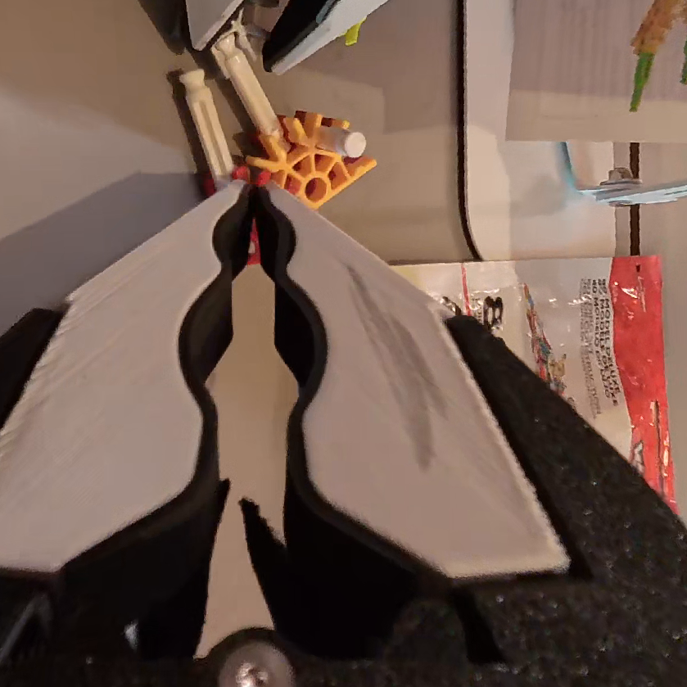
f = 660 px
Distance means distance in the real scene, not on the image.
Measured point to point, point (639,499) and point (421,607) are 3 centimetres apart.
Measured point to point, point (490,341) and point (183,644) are 11 centimetres apart.
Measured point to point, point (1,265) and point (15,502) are 7 centimetres apart.
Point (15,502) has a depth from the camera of 7 centimetres.
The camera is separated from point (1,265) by 12 centimetres.
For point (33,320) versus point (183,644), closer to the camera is point (33,320).
